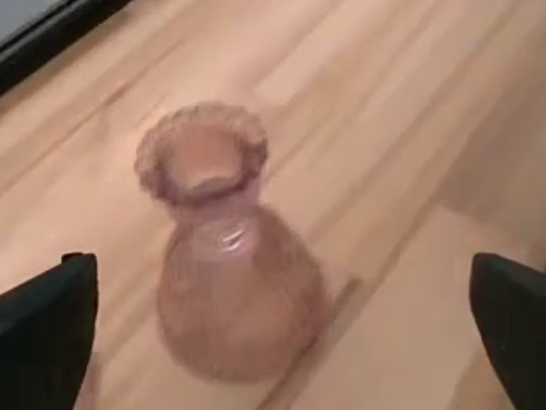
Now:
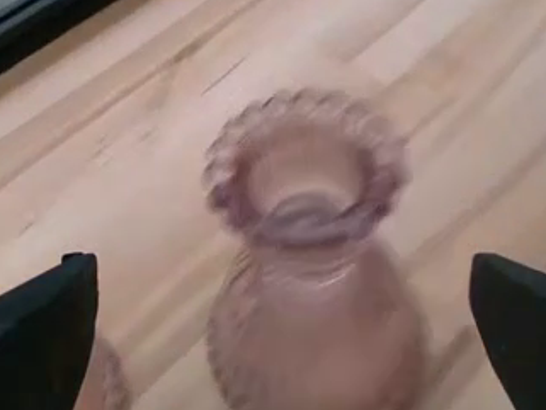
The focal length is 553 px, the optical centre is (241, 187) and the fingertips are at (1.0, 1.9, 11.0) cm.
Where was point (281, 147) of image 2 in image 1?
[188, 145]
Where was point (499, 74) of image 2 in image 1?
[368, 88]
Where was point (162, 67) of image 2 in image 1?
[99, 108]
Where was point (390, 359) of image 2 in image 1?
[296, 304]
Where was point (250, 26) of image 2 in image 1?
[170, 69]
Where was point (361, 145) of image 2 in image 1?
[241, 135]
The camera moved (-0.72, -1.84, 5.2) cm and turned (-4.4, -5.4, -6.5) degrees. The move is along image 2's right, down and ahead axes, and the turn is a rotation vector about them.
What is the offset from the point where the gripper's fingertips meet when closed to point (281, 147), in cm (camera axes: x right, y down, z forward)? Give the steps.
In image 1: (188, 145)
Lens distortion: small
Without the rotation = (188, 145) rotated by (4.4, 5.4, 6.5) degrees = (247, 99)
Parallax in y = 99 − 147 = -48 px
Pixels from centre = 99 − 187 = -88 px
Depth = (focal length × move down − pixels from centre × move ahead) ÷ parallax = (553 × (-1.84) − (-88) × 5.2) ÷ (-48) = (-1017.52 − (-457.6)) ÷ (-48) = -559.92 ÷ (-48) = 11.7 cm
Right of the camera = (x − centre x) × depth ÷ focal length = (281 − 241) × 11.7 ÷ 553 = 0.8 cm
Down from the camera = (y − centre y) × depth ÷ focal length = (147 − 187) × 11.7 ÷ 553 = -0.8 cm
From the fingertips = (right, down, depth) − fingertips = (0.8, -0.8, 11.7) − (1.0, 1.9, 11.0) = (-0.2, -2.7, 0.7) cm
Would closing now pinch that exact spot? no
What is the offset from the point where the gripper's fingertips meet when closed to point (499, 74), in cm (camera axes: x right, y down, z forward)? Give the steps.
In image 1: (368, 88)
Lens distortion: small
Without the rotation = (368, 88) rotated by (4.4, 5.4, 6.5) degrees = (440, 59)
Parallax in x = 440 − 499 = -59 px
Pixels from centre = 440 − 241 = 199 px
Depth = (focal length × move right − pixels from centre × move ahead) ÷ parallax = (553 × (-0.72) − 199 × 5.2) ÷ (-59) = (-398.16 − 1034.8) ÷ (-59) = -1432.96 ÷ (-59) = 24.3 cm
Right of the camera = (x − centre x) × depth ÷ focal length = (499 − 241) × 24.3 ÷ 553 = 11.3 cm
Down from the camera = (y − centre y) × depth ÷ focal length = (74 − 187) × 24.3 ÷ 553 = -5.0 cm
From the fingertips = (right, down, depth) − fingertips = (11.3, -5.0, 24.3) − (1.0, 1.9, 11.0) = (10.3, -6.9, 13.3) cm
Would closing now pinch that exact spot? no
